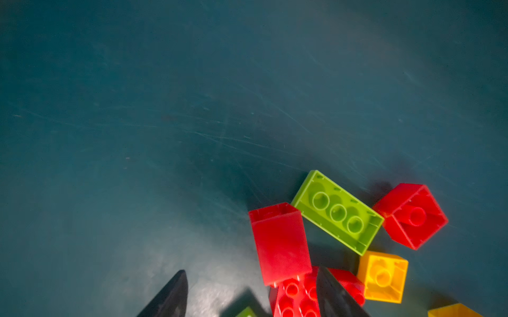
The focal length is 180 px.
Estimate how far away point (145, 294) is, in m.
0.136
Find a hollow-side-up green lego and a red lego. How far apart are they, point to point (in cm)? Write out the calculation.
Hollow-side-up green lego: at (327, 205), depth ≈ 13.1 cm
Red lego: at (410, 209), depth ≈ 12.7 cm
Gap across the image ≈ 5.7 cm
Depth gap = 13.1 - 12.7 = 0.4 cm
Total distance = √(gap across the image² + depth gap²) = √(5.7² + 0.4²) = 5.7 cm
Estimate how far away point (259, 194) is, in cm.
14.0
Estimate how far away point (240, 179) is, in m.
0.139
